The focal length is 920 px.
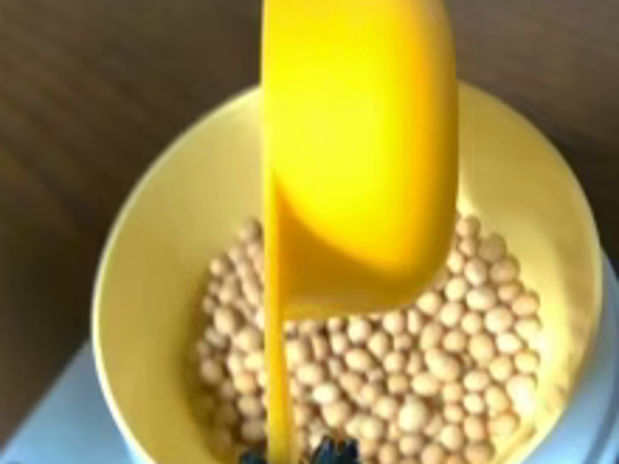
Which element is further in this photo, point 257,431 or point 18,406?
point 18,406

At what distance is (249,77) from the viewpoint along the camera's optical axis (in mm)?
355

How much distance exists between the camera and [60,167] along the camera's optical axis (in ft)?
1.169

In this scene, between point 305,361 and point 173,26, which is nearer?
point 305,361

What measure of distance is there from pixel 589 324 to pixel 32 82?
10.66 inches

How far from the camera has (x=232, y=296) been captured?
25.1 cm

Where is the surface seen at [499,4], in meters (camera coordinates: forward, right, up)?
(0.345, 0.071, 0.086)

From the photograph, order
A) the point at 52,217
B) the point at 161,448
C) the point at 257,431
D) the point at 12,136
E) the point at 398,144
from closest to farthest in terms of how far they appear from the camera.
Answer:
the point at 398,144 → the point at 161,448 → the point at 257,431 → the point at 52,217 → the point at 12,136

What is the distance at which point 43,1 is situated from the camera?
406 mm

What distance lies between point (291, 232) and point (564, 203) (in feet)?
0.363

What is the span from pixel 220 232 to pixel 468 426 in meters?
0.084

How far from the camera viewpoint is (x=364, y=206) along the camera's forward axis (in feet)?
0.383

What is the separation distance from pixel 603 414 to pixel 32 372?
0.189 metres

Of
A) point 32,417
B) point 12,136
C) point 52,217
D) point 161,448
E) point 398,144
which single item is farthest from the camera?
point 12,136

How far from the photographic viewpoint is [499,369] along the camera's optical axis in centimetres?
23.0

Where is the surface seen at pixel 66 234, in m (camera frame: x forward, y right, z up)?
(0.339, -0.092, -0.001)

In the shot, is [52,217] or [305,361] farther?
[52,217]

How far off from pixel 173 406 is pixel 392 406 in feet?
0.179

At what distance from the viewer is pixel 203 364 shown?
0.787ft

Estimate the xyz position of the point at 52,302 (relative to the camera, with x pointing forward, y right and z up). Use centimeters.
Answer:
(32.6, -9.3, -2.5)

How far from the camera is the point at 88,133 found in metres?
0.361

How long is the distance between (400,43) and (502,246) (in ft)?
0.428

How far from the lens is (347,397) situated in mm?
232
